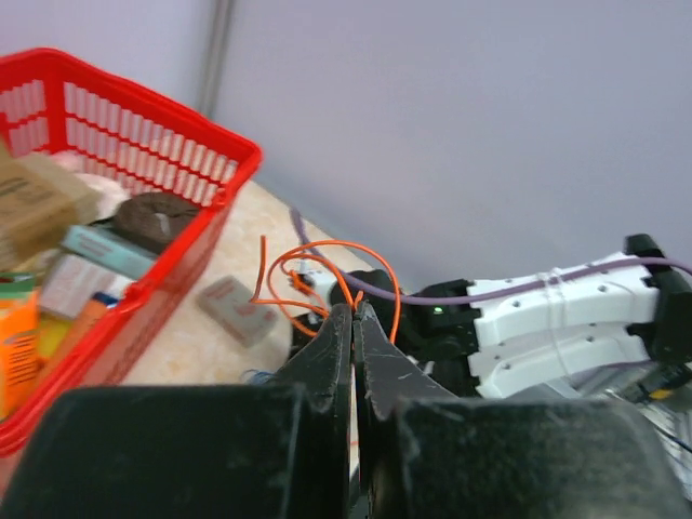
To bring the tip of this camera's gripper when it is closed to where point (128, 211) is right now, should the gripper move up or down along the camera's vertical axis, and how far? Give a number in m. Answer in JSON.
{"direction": "up", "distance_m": 0.082}

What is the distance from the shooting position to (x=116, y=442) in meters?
0.032

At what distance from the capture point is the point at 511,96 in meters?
0.679

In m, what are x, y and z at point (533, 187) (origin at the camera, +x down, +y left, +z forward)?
(-0.126, -0.315, 0.727)

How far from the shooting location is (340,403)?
66 millimetres

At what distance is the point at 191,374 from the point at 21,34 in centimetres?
53.2

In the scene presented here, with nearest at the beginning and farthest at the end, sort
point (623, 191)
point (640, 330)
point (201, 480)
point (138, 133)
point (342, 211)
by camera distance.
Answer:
1. point (201, 480)
2. point (640, 330)
3. point (138, 133)
4. point (623, 191)
5. point (342, 211)

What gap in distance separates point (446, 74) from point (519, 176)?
0.216m

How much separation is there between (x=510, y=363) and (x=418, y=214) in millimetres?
405

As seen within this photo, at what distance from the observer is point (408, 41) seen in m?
0.714

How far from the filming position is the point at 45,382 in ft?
0.903

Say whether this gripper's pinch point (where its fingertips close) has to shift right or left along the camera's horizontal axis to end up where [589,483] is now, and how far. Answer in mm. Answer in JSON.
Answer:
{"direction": "right", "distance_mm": 16}

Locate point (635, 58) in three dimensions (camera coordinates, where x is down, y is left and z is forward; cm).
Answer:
(-28.2, -39.7, 58.5)

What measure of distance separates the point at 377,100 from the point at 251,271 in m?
0.392

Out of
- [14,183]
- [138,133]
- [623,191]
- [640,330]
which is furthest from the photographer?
[623,191]

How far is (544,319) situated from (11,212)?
1.929 feet

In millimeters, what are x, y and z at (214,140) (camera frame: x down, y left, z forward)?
(-163, 185, 570)

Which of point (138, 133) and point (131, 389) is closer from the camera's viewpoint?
point (131, 389)

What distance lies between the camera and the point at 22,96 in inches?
20.78

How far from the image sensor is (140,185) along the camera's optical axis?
0.634m

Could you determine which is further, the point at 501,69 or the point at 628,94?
the point at 501,69

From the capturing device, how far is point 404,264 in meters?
0.926

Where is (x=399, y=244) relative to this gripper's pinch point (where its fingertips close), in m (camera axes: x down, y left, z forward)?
(-0.052, -0.102, 0.757)

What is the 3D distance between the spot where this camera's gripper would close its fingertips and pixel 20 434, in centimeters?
24.6

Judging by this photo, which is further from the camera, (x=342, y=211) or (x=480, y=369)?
(x=342, y=211)

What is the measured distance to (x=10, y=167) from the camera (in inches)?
19.46

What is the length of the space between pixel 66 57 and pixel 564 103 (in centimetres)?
71.0
